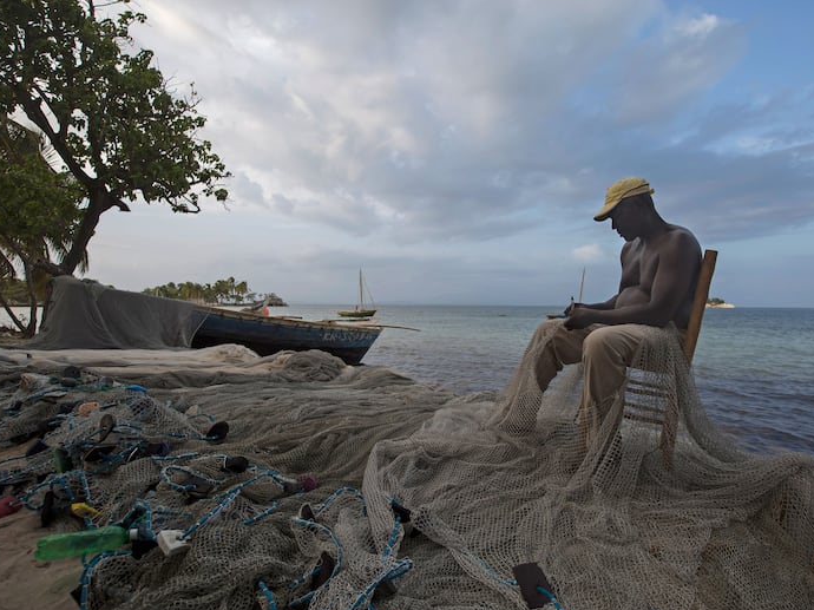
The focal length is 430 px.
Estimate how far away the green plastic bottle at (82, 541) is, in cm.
141.5
